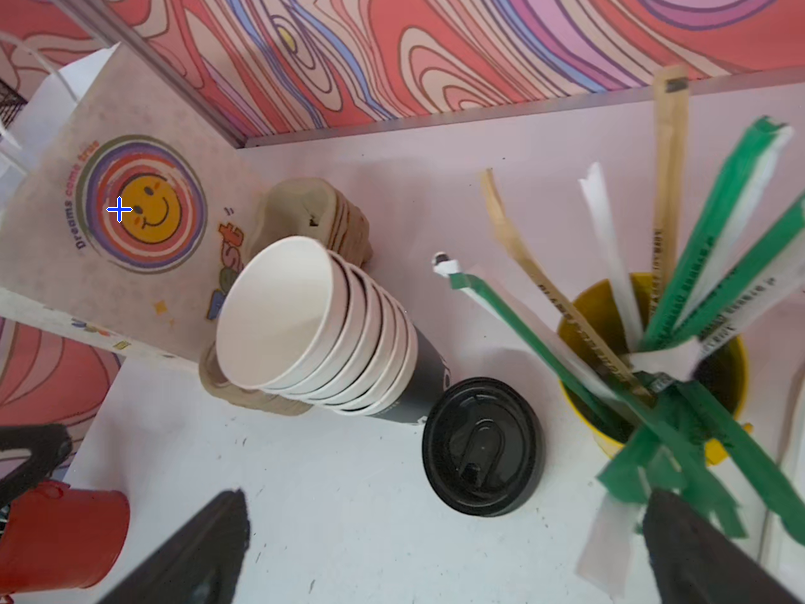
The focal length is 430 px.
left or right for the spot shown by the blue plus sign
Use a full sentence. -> With the gripper as reference, the spot shown by the blue plus sign sits to the left.
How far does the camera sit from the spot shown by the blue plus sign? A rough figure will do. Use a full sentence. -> The distance between the lens and the spot shown by the blue plus sign is 37 cm.
